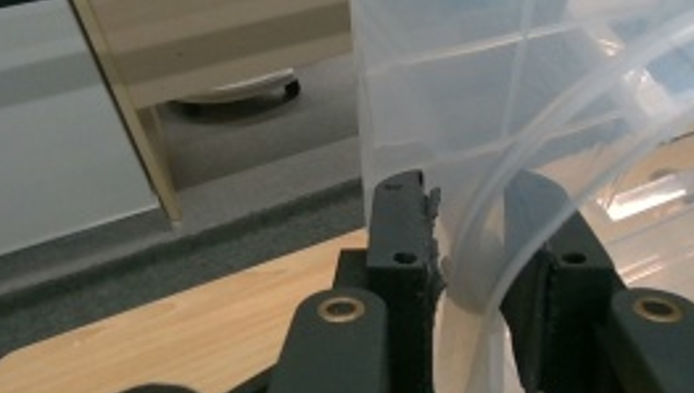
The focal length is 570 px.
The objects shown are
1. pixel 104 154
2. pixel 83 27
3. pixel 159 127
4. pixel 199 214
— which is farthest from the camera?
pixel 159 127

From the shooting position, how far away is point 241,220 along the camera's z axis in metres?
1.475

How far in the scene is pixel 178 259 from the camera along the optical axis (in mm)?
1395

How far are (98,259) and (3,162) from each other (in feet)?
1.002

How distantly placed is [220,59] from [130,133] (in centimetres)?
26.3

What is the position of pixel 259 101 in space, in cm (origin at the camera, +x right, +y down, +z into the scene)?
(-28.5, -31.9, 194.1)

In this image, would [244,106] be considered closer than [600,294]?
No

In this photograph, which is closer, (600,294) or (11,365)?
(600,294)

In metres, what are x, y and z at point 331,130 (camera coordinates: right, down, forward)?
(-0.043, -0.199, 1.729)

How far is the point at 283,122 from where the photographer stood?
5.920 feet

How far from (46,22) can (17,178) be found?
0.356 metres

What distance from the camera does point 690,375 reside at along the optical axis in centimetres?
5.7

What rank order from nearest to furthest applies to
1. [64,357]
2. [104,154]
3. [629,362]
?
[629,362], [64,357], [104,154]

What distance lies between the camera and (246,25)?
51.30 inches

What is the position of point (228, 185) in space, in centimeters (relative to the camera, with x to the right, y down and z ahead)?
(-31.9, -3.0, 159.9)

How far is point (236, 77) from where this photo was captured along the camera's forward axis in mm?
1363

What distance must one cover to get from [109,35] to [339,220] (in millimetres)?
646

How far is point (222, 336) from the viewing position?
0.412 m

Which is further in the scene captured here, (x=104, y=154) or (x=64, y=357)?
(x=104, y=154)

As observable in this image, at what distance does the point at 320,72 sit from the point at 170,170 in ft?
2.162

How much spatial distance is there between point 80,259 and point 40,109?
0.391 meters

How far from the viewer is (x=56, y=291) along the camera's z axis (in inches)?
53.94

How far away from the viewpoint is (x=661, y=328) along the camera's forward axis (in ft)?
0.214
